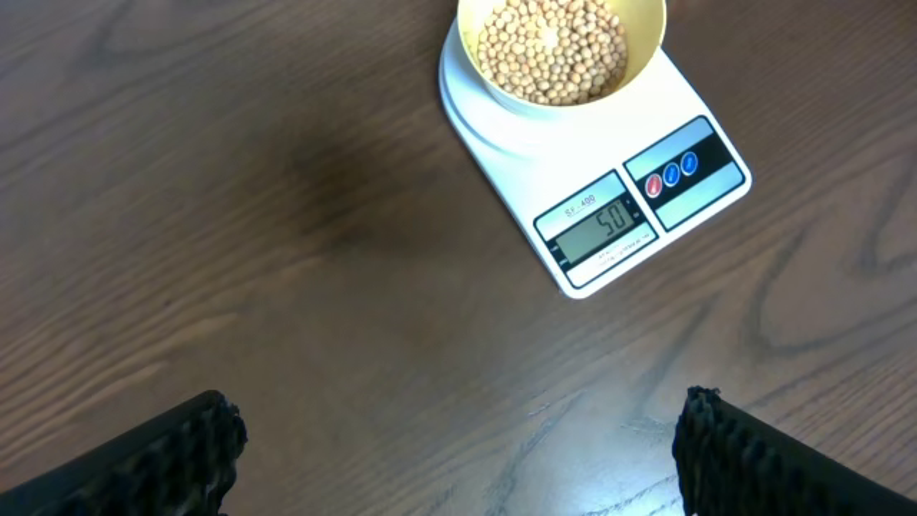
Please say if the display is on the left or right of the tool.
Answer: right
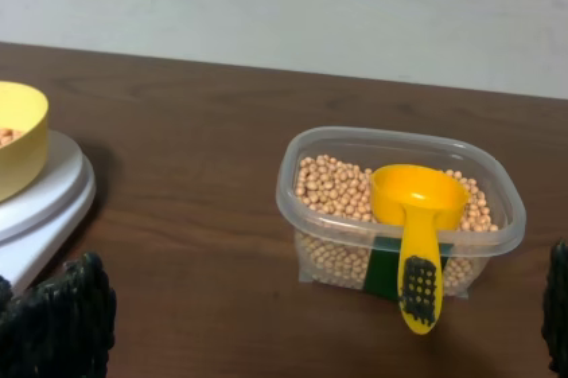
Please say if the yellow scoop is on the left or right of the tool.
Answer: right
